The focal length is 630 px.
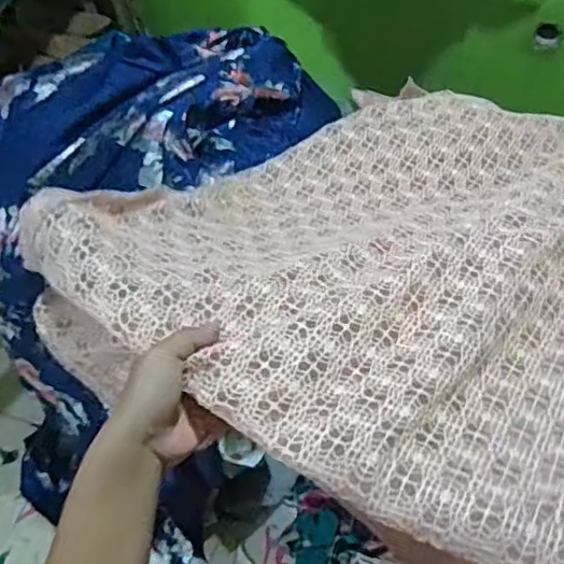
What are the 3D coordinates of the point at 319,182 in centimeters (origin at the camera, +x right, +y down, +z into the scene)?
(4.8, -11.5, 73.2)

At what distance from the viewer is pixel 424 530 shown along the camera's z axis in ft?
1.212

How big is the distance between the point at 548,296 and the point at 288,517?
93.6 centimetres

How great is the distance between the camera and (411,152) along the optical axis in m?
0.727

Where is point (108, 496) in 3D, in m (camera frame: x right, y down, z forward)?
(-0.100, 0.130, 0.412)

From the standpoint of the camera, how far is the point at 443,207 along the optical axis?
65.9 centimetres

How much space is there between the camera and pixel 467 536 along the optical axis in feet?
1.177

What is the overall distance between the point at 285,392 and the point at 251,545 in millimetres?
977

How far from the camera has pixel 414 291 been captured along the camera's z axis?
0.502 metres

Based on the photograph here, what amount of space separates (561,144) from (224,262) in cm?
46.8

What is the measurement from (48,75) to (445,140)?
1.903 feet

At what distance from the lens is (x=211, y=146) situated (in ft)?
2.873

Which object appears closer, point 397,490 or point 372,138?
point 397,490

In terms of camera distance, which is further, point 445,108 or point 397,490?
point 445,108

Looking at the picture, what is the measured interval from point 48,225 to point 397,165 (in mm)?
377

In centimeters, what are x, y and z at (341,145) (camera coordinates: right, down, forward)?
(7.6, -16.2, 74.9)

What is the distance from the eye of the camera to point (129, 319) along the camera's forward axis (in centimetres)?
47.6

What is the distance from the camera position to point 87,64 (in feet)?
3.252

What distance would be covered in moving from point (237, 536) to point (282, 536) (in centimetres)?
8.9

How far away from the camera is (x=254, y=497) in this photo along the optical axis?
1.246 meters
